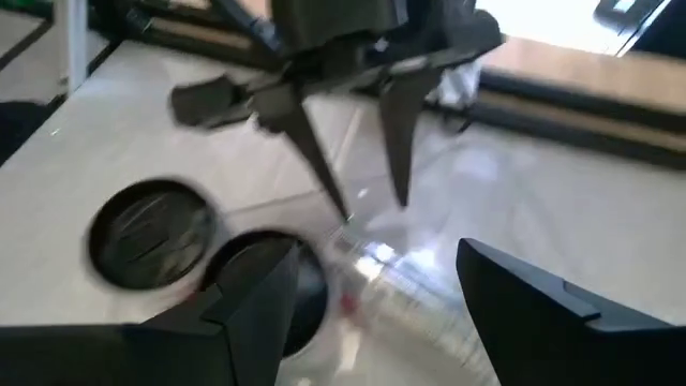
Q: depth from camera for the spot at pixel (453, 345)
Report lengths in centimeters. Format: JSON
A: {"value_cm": 23}
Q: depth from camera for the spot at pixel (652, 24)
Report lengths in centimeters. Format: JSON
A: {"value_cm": 50}
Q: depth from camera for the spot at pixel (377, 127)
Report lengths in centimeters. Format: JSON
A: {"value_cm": 39}
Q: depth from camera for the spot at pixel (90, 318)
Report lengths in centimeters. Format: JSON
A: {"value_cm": 29}
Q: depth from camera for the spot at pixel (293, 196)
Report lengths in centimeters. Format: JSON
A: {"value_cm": 35}
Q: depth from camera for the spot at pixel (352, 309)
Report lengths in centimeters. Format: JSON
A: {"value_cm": 29}
